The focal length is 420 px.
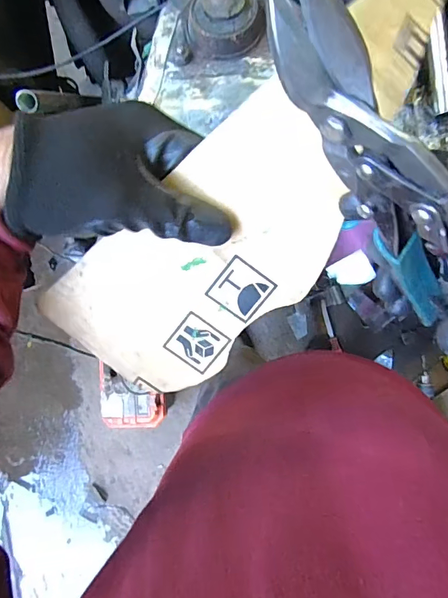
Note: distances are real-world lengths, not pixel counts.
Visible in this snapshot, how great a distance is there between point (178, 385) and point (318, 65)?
0.224 m

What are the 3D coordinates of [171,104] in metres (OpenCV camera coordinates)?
(-0.052, -0.191, 0.413)

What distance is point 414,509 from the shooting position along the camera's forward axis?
0.804 ft

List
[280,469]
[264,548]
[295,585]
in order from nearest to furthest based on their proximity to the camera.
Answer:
1. [295,585]
2. [264,548]
3. [280,469]

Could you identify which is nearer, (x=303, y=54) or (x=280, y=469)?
(x=303, y=54)

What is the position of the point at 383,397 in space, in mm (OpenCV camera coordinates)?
(149, 92, 392)

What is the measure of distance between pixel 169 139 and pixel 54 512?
5.379ft

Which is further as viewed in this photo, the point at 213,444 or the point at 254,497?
the point at 213,444

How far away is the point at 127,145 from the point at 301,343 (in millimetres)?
1238

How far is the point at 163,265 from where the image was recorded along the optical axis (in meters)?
0.277

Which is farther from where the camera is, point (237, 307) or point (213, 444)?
point (213, 444)

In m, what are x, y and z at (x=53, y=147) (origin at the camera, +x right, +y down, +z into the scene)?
(-0.087, -0.077, 0.214)

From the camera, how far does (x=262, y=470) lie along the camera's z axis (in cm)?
30.1

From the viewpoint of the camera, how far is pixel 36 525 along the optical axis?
1.522m

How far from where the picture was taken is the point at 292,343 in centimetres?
140.9

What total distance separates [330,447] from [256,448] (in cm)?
5.7

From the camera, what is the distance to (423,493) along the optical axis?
257 millimetres

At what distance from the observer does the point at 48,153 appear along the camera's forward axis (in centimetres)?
21.3

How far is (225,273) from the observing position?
0.910ft

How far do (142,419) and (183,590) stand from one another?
3.633ft

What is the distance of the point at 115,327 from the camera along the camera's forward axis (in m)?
0.295

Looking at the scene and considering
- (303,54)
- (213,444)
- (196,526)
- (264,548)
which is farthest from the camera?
(213,444)

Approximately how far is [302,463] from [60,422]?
4.717ft
